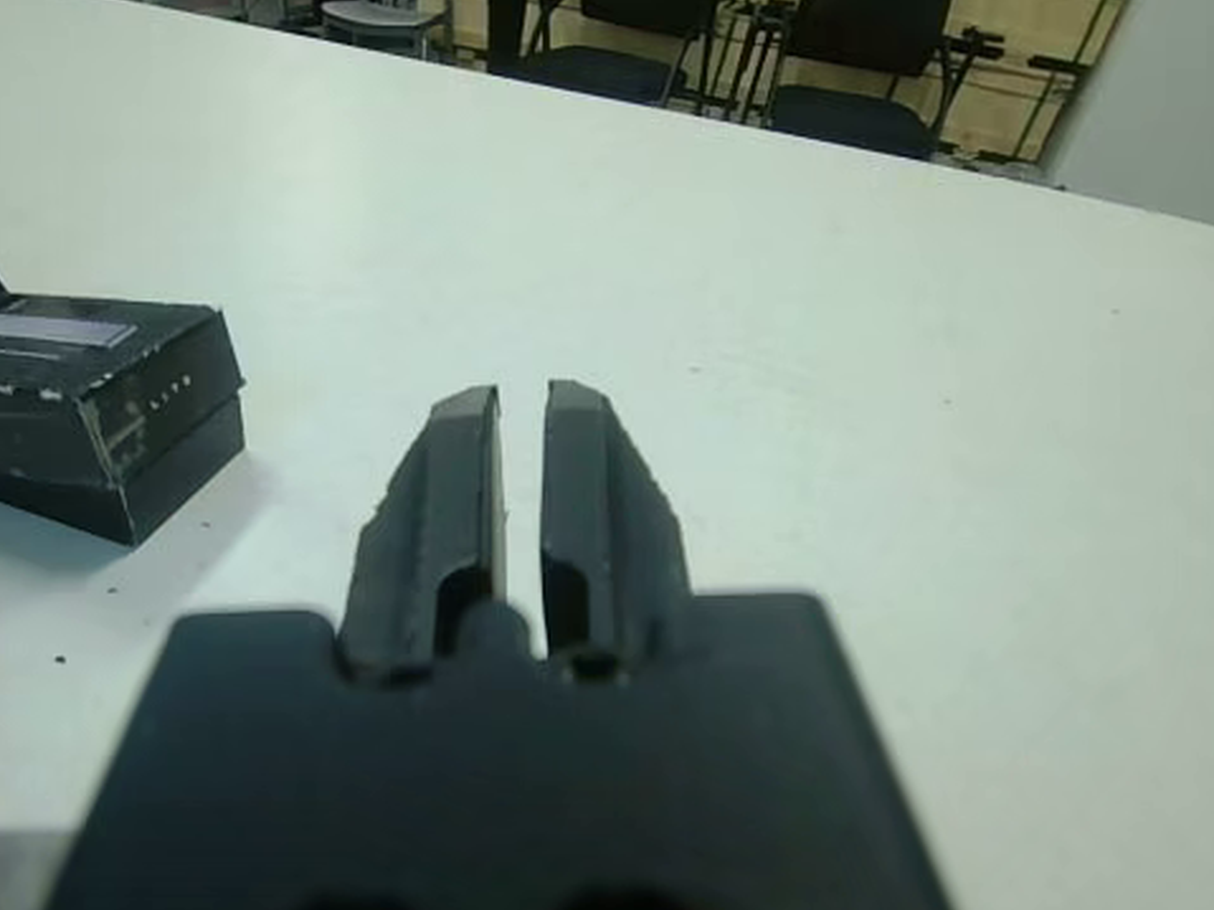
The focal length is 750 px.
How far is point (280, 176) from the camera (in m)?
0.43
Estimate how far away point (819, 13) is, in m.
2.34
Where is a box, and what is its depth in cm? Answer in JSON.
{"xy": [89, 414], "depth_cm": 18.0}
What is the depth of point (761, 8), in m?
2.50
